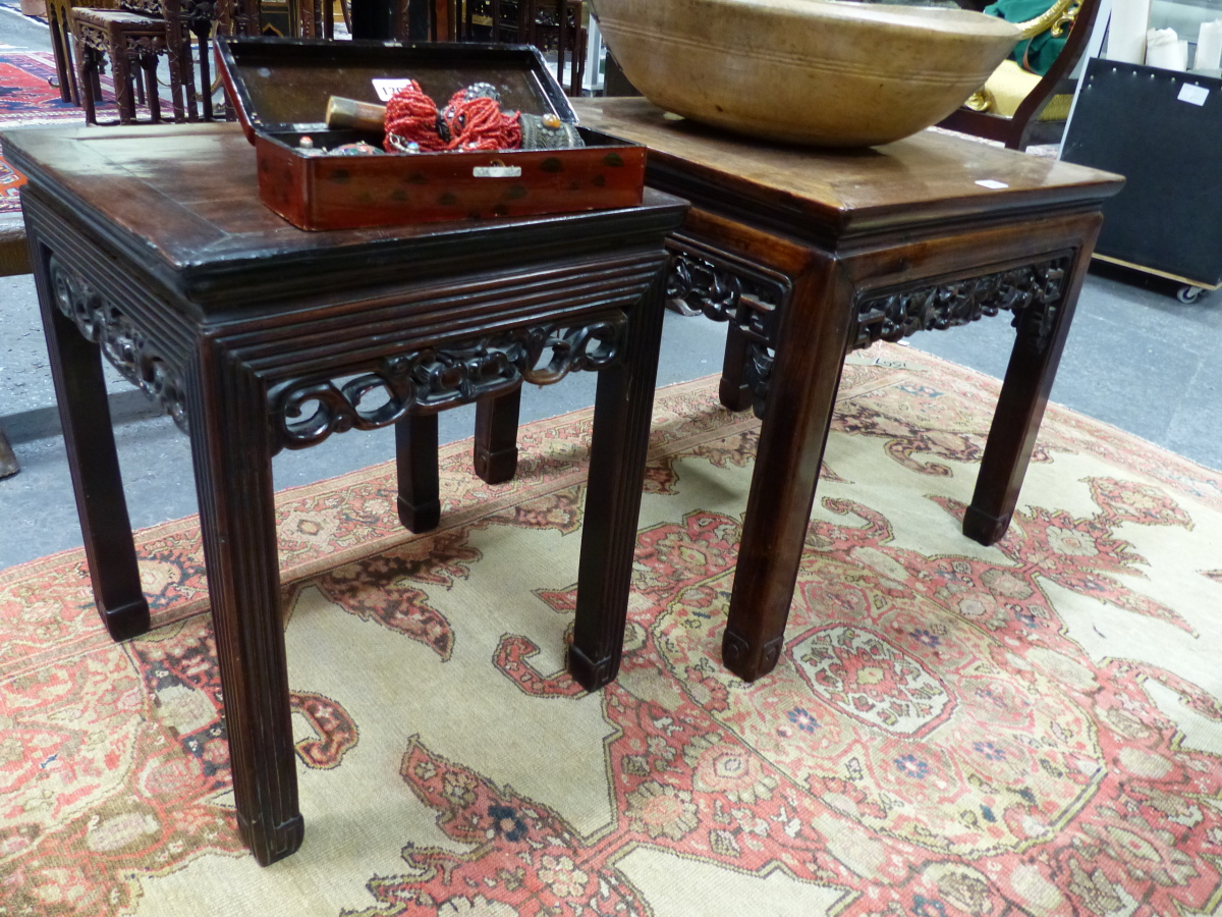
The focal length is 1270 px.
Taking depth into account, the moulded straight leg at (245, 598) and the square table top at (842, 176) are 70.8 centimeters apart.
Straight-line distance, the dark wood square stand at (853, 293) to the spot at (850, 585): 53.6 centimeters.
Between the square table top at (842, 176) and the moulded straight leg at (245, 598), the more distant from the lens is the square table top.
